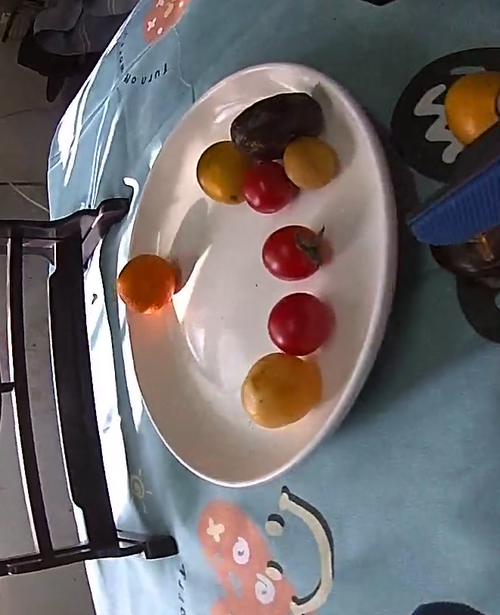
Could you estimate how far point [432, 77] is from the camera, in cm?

20 cm.

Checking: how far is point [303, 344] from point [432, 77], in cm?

15 cm.

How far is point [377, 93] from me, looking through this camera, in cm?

23 cm.

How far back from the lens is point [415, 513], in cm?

19 cm.

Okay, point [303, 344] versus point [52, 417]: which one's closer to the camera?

Point [303, 344].

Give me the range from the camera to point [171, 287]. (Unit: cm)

35 cm.

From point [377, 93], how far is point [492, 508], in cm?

21 cm.

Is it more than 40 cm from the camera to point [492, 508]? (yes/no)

No.

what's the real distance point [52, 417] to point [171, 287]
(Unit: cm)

81 cm.

